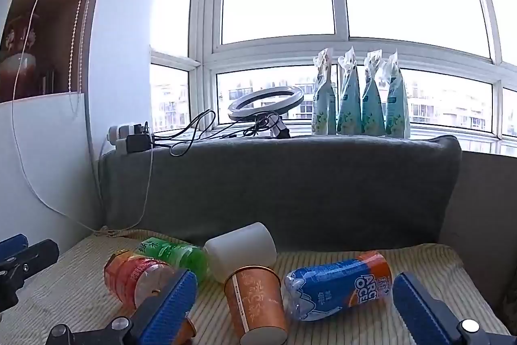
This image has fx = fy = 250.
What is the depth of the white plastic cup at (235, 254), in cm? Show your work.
Actual size ~ 10.0 cm
Edges: (208, 264), (273, 240)
Size in the image = sqrt((273 - 208)**2 + (264 - 240)**2) = 69 px
Distance from the camera = focal length * actual size / size in the image = 250 * 10.0 / 69 = 36.2 cm
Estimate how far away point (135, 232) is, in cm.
49.8
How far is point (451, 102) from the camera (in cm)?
102.0
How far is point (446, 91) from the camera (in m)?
1.003
